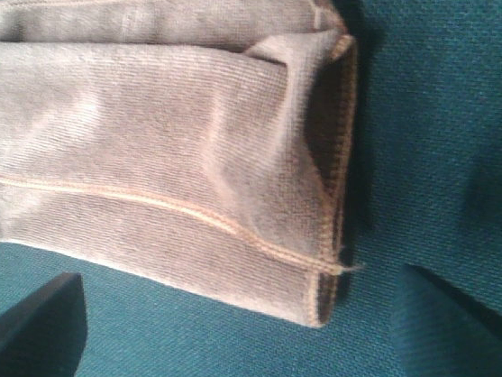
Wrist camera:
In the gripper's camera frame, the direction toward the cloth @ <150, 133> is up.
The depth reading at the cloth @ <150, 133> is 7.6in.
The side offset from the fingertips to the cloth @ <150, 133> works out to 1.4in left.
